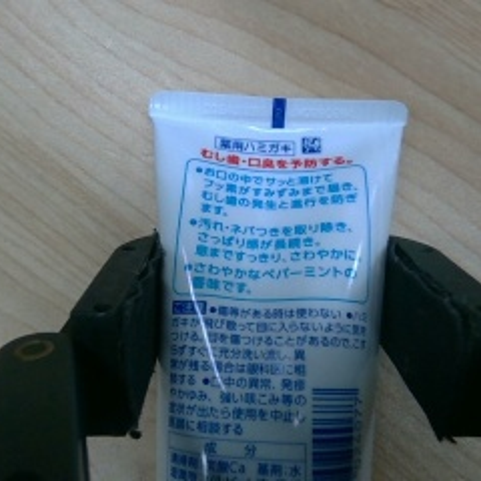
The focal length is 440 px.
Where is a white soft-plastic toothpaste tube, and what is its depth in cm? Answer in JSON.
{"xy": [275, 269], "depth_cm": 8.4}
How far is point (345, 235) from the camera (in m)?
0.085
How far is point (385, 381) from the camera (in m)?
0.106
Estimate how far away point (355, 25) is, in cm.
11.3
